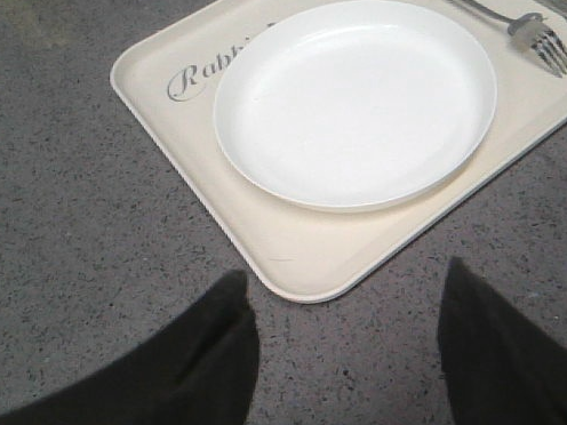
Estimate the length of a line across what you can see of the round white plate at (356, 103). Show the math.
True size ≈ 18.0 cm
Edge pixels: (215, 106), (494, 106)
Size in the image = 494 - 215 = 279 px
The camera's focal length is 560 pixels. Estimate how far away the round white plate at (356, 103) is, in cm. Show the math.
Distance from the camera = focal length · true size / size in the image = 560 · 18.0 / 279 = 36.1 cm
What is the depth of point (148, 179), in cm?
36.4
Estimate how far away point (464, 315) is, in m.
0.108
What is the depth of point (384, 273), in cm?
30.4
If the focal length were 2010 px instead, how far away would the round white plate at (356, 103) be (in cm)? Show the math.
Distance from the camera = focal length · true size / size in the image = 2010 · 18.0 / 279 = 129.7 cm
